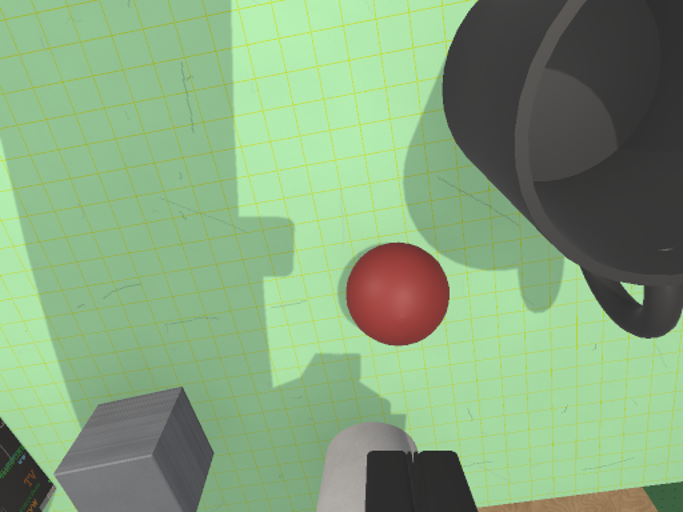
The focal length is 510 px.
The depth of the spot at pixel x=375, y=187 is 20.7cm.
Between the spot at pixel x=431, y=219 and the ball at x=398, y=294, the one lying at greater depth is the spot at pixel x=431, y=219.
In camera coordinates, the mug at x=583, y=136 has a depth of 19.5cm.
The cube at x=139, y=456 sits 20.8cm from the camera.
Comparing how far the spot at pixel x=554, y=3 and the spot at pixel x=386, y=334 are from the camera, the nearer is the spot at pixel x=554, y=3.
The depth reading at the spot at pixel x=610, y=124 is 19.3cm.
